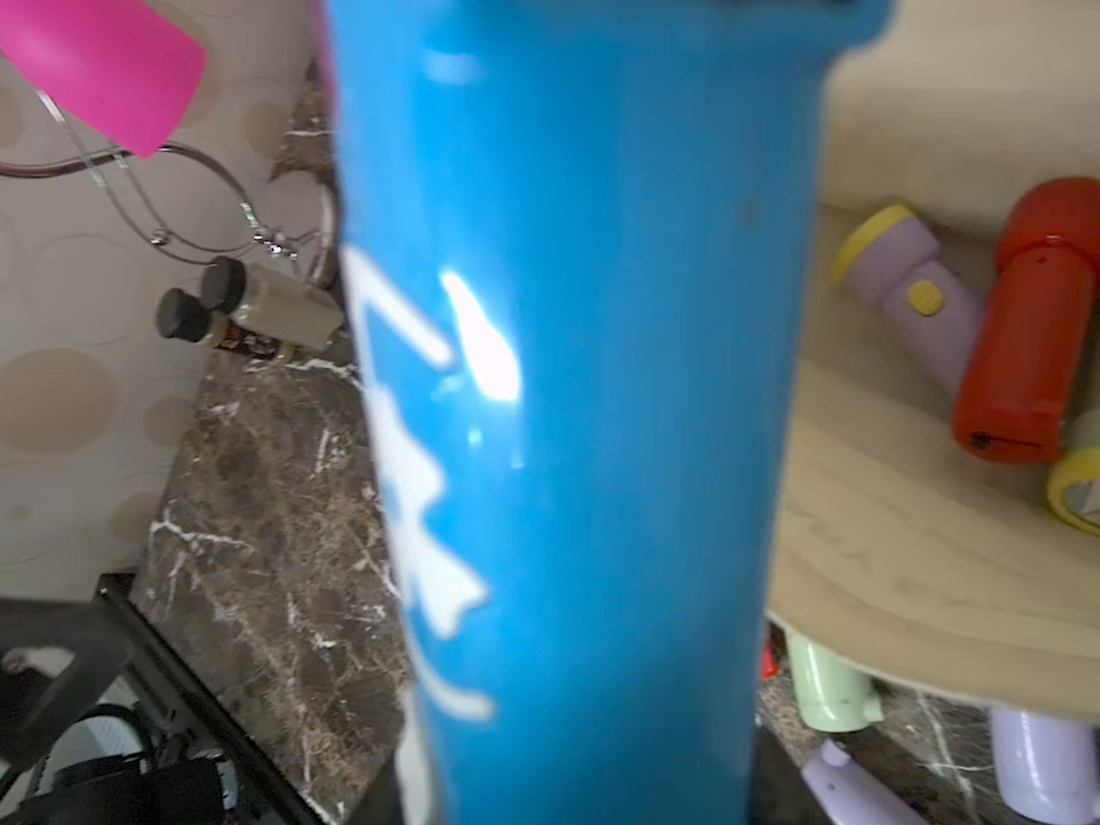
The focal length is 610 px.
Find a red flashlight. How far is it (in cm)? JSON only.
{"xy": [1061, 242], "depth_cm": 25.6}
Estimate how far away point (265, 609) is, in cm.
55.0
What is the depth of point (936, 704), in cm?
29.8
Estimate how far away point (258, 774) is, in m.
0.516
